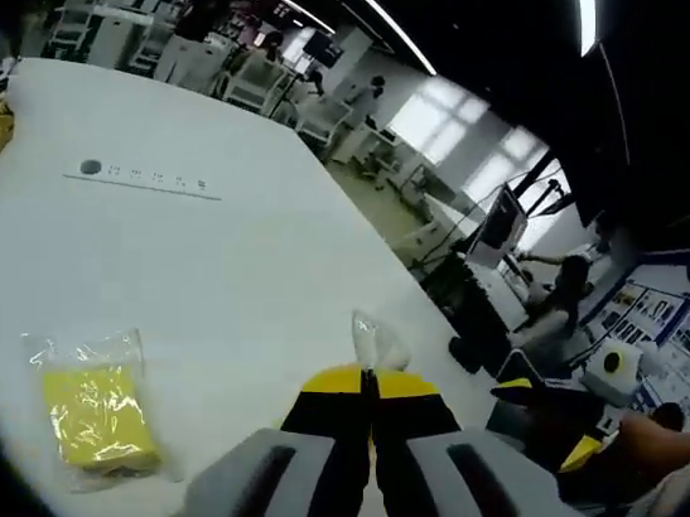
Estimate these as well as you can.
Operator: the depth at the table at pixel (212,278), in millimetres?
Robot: 306
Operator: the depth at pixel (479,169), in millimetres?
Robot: 4273
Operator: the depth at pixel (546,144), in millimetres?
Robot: 3484
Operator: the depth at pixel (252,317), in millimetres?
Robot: 306
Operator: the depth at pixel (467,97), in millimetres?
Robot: 4284
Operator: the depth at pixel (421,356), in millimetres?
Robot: 444
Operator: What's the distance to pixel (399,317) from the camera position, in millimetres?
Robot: 498
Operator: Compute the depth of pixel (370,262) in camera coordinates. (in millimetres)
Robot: 591
